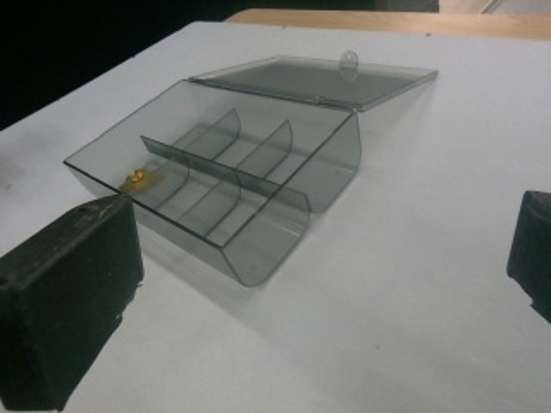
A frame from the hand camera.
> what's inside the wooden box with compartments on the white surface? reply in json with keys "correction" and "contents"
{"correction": "the box is see-through plastic, not wooden", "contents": "a small gold-coloured item"}
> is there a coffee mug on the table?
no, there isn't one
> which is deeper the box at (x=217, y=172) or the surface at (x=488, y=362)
the box at (x=217, y=172)
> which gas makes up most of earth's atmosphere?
nitrogen
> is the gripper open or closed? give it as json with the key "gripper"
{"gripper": "open"}
